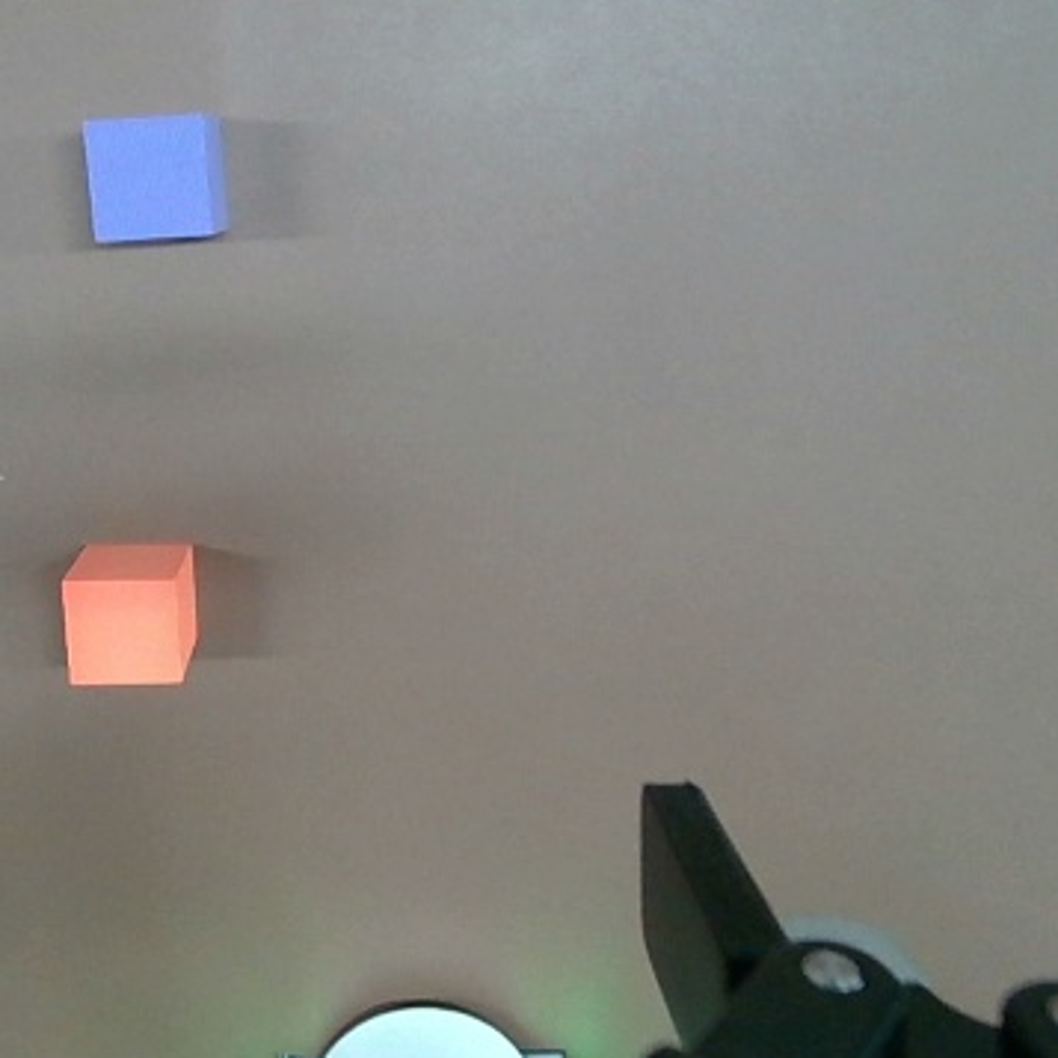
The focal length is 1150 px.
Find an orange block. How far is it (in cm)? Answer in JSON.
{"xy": [125, 591], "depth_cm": 61.9}
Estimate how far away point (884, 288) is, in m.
0.634
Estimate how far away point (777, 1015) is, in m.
0.099
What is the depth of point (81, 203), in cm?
62.9
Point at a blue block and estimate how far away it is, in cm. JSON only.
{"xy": [158, 185], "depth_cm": 57.8}
